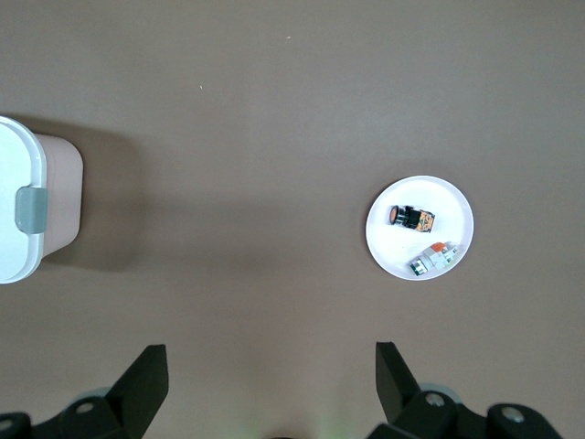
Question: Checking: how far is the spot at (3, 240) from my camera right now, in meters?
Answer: Roughly 0.496 m.

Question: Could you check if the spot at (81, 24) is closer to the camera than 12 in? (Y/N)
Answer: N

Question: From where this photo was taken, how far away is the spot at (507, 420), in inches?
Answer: Roughly 3.6 in from the viewpoint.

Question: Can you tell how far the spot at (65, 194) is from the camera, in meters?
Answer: The camera is 0.569 m from the spot at (65, 194).

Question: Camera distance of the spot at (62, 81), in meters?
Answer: Depth: 0.605 m.

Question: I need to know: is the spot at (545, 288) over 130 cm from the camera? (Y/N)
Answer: N

